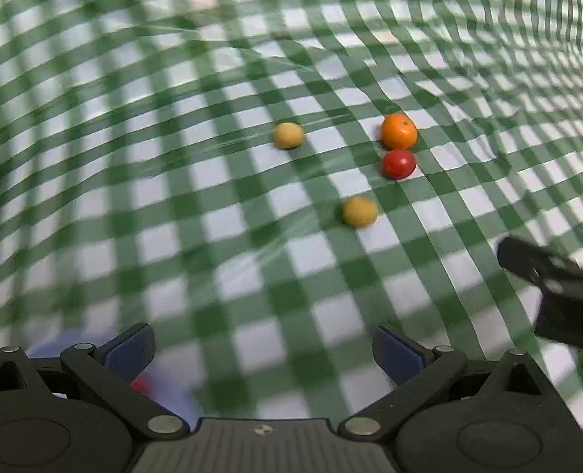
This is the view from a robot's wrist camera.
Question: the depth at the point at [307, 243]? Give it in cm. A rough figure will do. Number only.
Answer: 28

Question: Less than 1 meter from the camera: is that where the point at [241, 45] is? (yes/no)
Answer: Yes.

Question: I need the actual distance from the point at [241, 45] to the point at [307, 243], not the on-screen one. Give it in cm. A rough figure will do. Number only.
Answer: 30

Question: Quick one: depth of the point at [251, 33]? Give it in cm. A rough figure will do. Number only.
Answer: 40

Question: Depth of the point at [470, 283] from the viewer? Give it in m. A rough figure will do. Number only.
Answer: 0.25

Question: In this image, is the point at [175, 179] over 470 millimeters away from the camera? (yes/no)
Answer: No.

